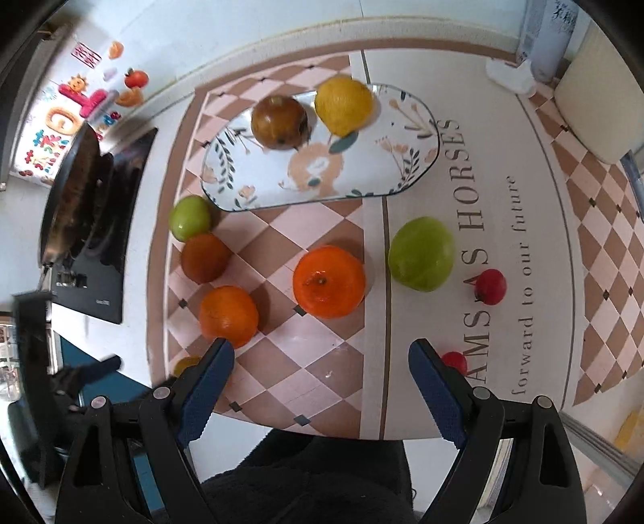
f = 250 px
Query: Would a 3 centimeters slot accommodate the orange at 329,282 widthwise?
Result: No
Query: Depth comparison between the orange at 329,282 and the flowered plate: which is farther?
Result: The flowered plate is further.
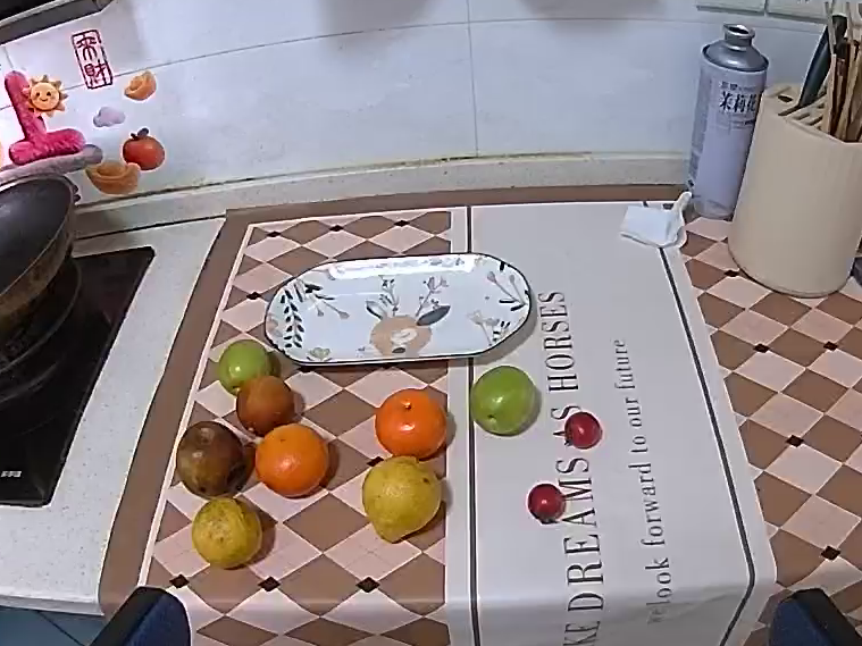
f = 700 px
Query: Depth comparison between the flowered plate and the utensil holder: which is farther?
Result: The flowered plate is further.
